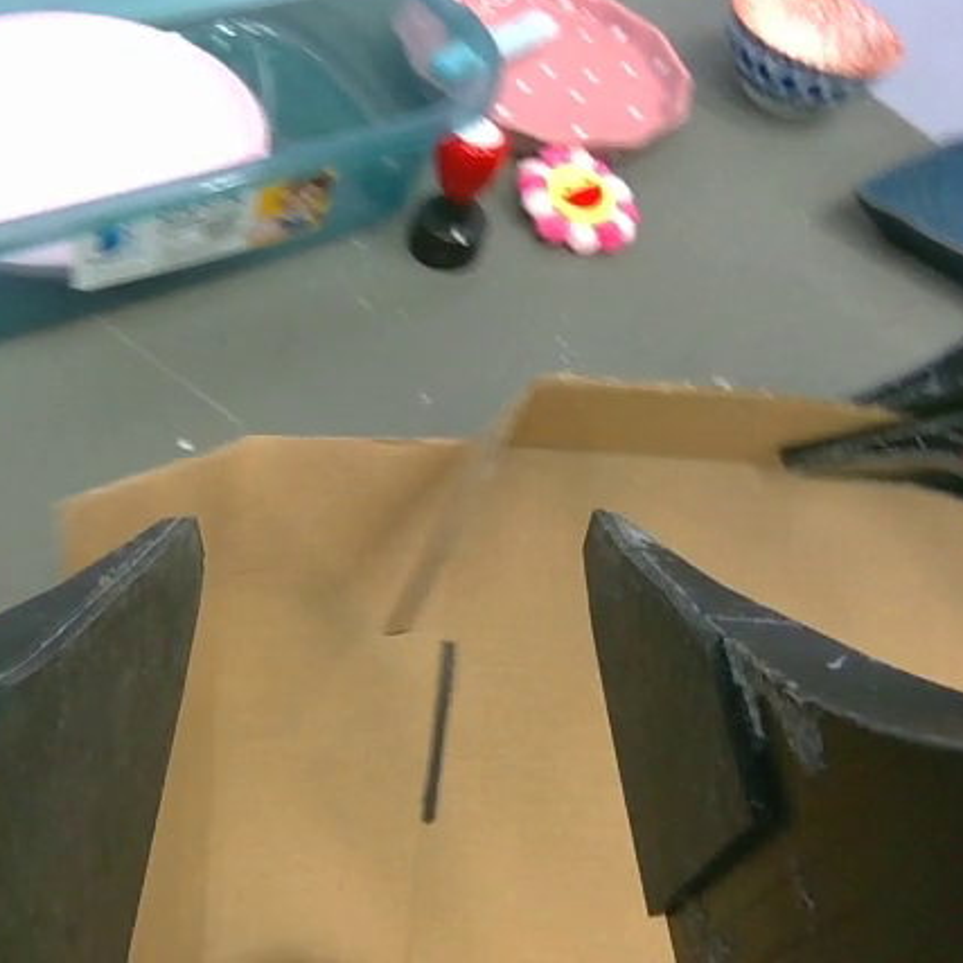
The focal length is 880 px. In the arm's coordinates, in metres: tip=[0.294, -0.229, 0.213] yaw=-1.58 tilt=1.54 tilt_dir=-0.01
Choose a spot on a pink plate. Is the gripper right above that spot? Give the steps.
Pink plate: pixel (3, 118)
Going straight down, the gripper lands at: (316, 782)
Gap right in the image ≈ -0.185 m
Gap up in the image ≈ 0.334 m
Image right, in the arm's axes = (cos(yaw), sin(yaw)) = (cos(-1.58), sin(-1.58)) = (-0.009, -1.000)
Image up, in the arm's axes = (-sin(yaw), cos(yaw)) = (1.000, -0.009)
Move = gap right × image right + gap up × image up = -0.185 × (-0.009, -1.000) + 0.334 × (1.000, -0.009) = (0.336, 0.182) m
Target = tip + move = (0.294, -0.229) + (0.336, 0.182) = (0.630, -0.047) m
Length of the move = √(0.336² + 0.182²) = 0.382 m
Lined up (within 0.02 m)? 0.382 ≥ 0.02, so no
